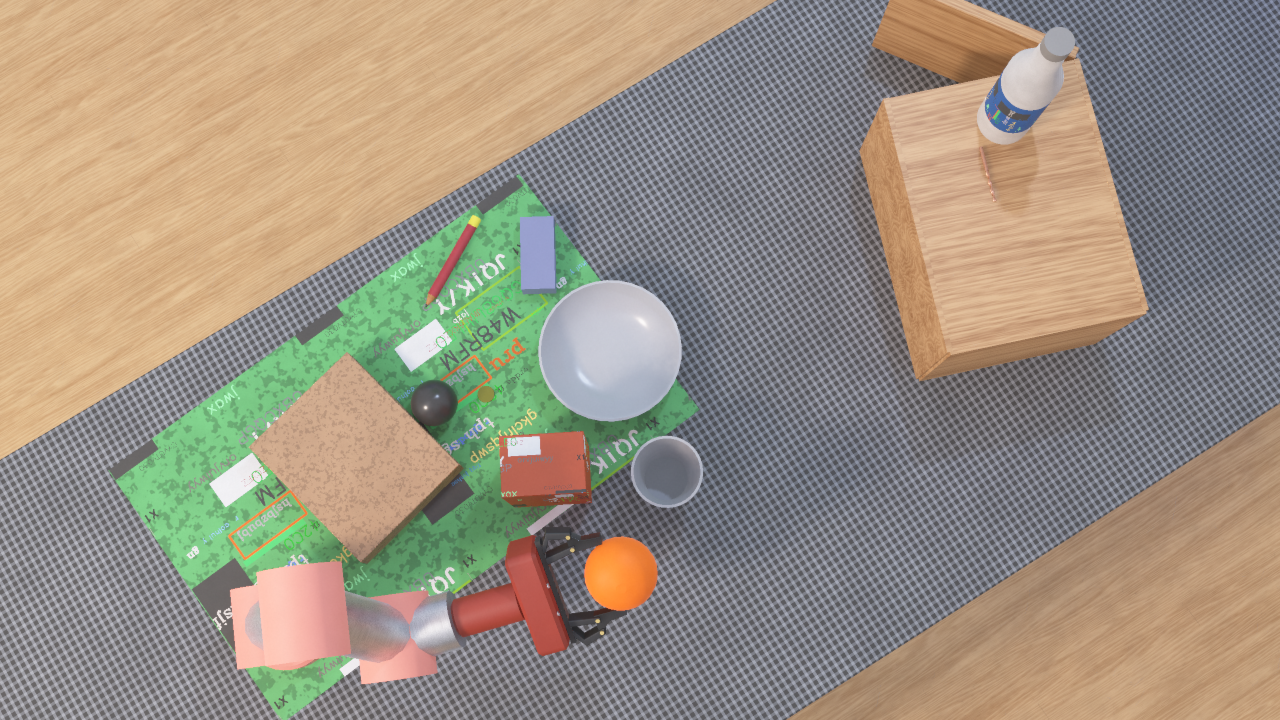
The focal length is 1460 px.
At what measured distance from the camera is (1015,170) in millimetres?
1646

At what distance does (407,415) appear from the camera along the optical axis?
68.84 inches

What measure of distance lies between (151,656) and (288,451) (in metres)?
0.297

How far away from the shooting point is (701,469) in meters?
1.688

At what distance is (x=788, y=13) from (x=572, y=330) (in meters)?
0.500

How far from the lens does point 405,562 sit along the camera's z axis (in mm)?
1765

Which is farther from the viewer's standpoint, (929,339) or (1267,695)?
(1267,695)

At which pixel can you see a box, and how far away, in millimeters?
[545, 469], 1620 millimeters

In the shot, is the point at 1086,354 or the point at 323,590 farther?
the point at 1086,354

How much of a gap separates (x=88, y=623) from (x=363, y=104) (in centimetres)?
130.6

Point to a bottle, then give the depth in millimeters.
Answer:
[1025, 88], 1502 millimeters

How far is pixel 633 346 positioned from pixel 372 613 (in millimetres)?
505

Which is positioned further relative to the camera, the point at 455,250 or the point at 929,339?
the point at 455,250

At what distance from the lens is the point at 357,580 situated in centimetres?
176.2

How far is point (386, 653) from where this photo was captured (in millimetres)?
1509

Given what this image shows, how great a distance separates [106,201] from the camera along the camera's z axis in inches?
108.24

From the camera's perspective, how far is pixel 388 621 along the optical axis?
58.90 inches

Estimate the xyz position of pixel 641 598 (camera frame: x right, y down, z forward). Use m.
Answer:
(0.002, 0.249, 1.524)

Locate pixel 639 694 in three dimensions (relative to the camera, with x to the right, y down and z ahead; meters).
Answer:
(-0.001, 0.398, 1.739)
